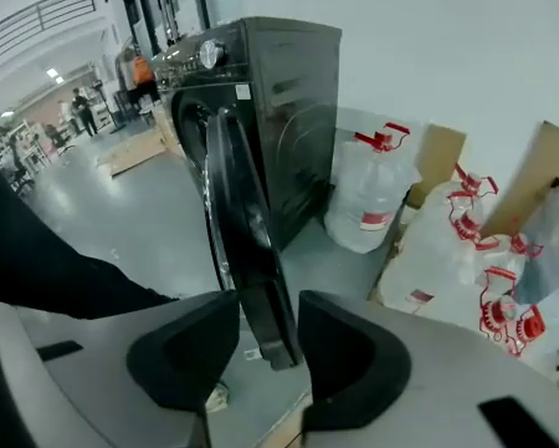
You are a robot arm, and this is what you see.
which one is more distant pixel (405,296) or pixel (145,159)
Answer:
pixel (145,159)
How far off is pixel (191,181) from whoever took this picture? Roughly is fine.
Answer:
1.26 meters
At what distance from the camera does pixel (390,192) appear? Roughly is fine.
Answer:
0.56 meters
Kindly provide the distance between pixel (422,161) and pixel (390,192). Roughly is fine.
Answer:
0.47 meters
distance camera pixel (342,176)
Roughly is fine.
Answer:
0.67 meters
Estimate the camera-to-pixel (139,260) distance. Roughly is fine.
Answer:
0.86 meters
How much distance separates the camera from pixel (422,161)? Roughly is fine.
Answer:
0.79 meters
